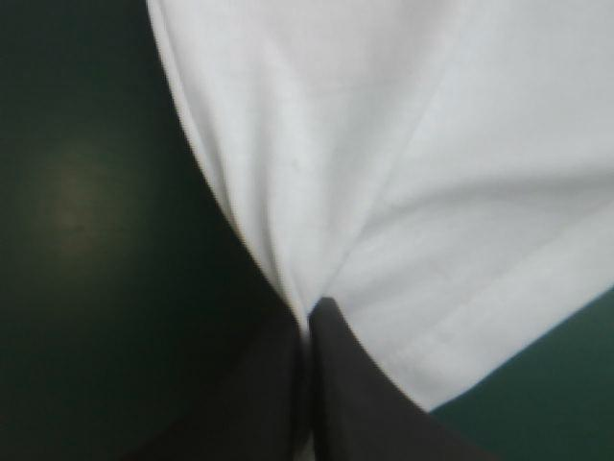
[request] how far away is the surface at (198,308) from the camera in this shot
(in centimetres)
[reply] 14.1
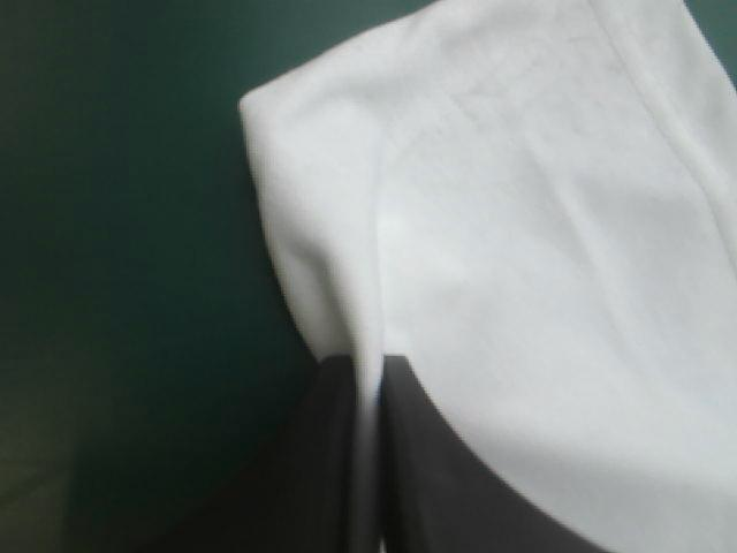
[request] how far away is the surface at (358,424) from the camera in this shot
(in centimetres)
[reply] 10.5
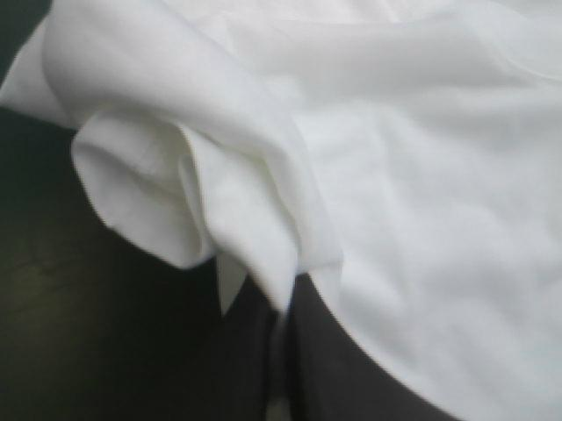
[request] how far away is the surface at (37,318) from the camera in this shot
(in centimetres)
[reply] 17.3
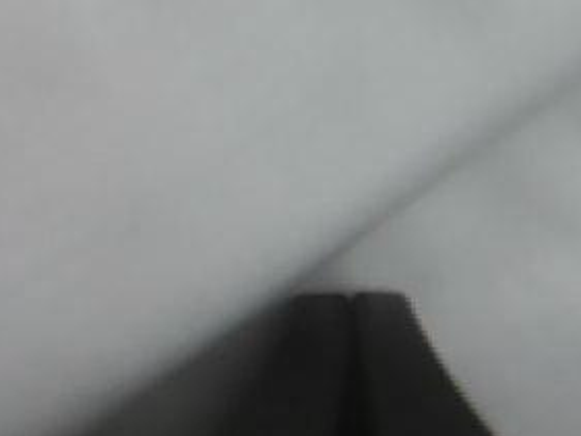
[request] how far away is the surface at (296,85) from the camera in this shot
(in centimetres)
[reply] 12.0
